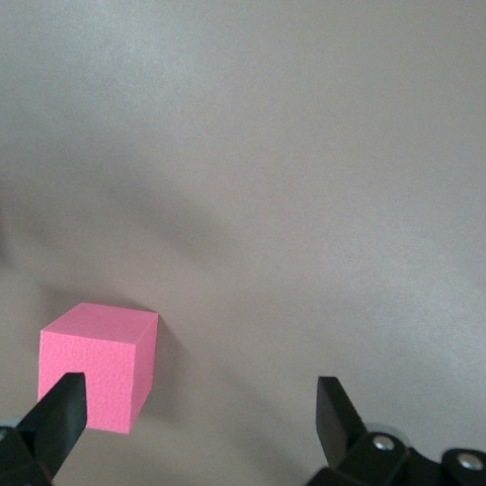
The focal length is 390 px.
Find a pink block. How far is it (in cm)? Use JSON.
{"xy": [103, 341], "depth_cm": 23.4}
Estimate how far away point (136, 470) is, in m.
0.31
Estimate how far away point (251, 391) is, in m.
0.30
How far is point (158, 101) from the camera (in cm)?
26.9
